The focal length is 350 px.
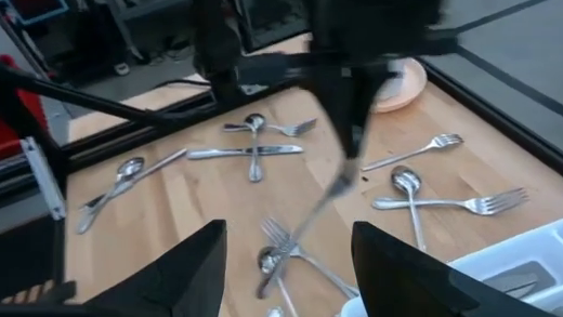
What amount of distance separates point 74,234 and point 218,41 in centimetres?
40.6

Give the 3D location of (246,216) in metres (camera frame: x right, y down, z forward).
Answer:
(-0.055, 0.091, 0.539)

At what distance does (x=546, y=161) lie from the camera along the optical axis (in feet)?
1.73

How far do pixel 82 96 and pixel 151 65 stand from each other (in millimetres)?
2228

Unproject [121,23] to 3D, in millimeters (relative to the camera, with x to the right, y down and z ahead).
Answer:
(-1181, -998, 2534)

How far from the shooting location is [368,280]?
0.09 meters

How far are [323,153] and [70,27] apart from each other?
2.57 m

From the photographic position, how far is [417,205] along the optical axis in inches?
20.13

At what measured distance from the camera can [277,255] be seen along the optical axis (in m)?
0.48

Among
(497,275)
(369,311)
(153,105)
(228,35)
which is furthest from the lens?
(153,105)

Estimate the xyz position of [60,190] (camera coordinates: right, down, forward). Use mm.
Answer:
(-406, 59, 610)

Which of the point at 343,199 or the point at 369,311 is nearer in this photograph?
the point at 369,311

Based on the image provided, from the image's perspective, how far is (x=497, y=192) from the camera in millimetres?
510

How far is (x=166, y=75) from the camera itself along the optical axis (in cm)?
250.5

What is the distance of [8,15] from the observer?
204.8 cm

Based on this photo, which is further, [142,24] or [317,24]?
[142,24]

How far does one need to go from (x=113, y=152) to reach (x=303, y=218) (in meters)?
0.41

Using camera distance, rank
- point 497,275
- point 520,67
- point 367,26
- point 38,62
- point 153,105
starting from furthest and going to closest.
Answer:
point 38,62 → point 520,67 → point 153,105 → point 497,275 → point 367,26

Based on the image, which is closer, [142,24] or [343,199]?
[343,199]

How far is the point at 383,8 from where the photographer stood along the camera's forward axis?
0.22 metres

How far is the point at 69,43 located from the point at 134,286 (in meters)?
2.96

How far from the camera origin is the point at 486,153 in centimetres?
56.0

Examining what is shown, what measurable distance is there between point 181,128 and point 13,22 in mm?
2168
